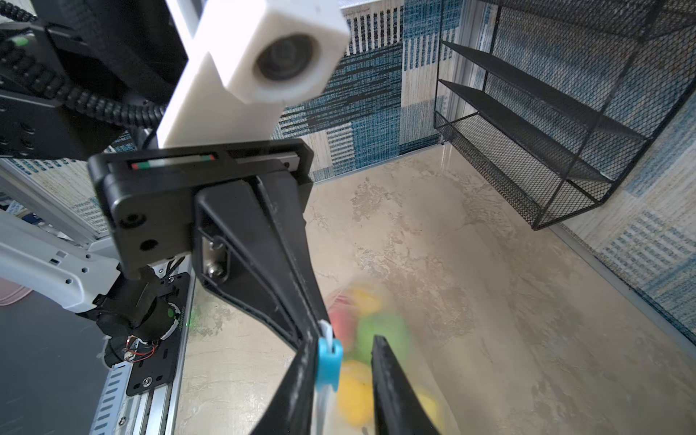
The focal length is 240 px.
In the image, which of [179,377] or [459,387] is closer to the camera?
[459,387]

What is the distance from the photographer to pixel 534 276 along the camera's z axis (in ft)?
1.375

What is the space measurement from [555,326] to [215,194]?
48.4cm

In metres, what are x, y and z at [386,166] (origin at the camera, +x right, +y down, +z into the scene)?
(0.114, -0.121, 0.664)

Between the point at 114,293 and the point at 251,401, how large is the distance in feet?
0.798

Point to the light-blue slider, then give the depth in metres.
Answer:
[328,361], 0.091 metres

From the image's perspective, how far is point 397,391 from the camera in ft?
0.220

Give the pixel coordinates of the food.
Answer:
[354,392]

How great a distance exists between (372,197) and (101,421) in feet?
1.950

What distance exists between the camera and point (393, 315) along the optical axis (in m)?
0.410

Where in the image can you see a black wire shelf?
[546, 150]

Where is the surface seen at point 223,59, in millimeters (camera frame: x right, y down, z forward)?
(-36, -43, 72)

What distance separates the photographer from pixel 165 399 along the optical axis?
1.252ft

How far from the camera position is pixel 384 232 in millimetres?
523

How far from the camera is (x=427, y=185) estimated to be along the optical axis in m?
0.593

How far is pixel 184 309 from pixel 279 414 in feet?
1.707

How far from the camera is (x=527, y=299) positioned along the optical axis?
1.297ft

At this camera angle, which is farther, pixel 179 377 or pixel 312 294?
pixel 179 377

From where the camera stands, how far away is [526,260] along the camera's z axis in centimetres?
43.9

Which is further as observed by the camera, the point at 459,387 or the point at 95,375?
the point at 95,375
